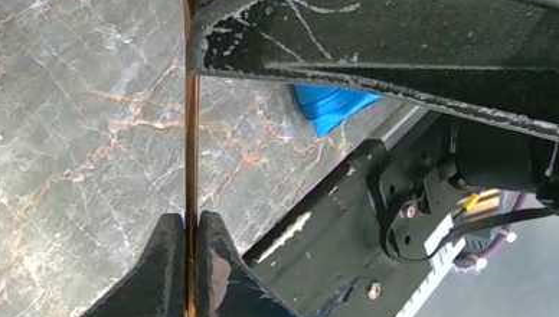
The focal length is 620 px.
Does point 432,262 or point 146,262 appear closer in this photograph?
point 146,262

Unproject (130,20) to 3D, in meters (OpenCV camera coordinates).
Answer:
(-0.065, -0.060, 0.265)

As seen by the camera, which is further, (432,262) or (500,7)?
(432,262)

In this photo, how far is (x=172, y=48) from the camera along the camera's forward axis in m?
0.283

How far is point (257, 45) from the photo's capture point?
0.099m

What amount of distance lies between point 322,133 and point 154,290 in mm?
251

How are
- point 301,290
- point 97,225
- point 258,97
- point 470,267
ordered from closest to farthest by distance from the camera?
1. point 97,225
2. point 258,97
3. point 301,290
4. point 470,267

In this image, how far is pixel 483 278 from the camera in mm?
520

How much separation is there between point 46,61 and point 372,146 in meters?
0.223

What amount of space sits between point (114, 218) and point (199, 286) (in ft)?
0.579

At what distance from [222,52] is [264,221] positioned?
24.3cm

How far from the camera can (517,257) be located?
560 mm

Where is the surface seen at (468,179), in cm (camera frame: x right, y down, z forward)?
(12.7, 1.4, 44.4)

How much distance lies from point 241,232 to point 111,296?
0.232 m

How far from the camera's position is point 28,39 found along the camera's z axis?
0.232 meters

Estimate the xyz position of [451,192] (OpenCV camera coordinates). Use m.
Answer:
(0.118, 0.024, 0.453)

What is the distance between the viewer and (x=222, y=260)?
0.368 ft

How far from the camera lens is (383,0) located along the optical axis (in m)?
0.098

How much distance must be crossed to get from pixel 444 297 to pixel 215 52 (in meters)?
0.418

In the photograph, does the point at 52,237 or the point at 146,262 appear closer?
the point at 146,262

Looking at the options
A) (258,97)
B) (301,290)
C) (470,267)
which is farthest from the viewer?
(470,267)

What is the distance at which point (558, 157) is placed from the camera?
38.5cm

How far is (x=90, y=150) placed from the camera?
0.841 ft
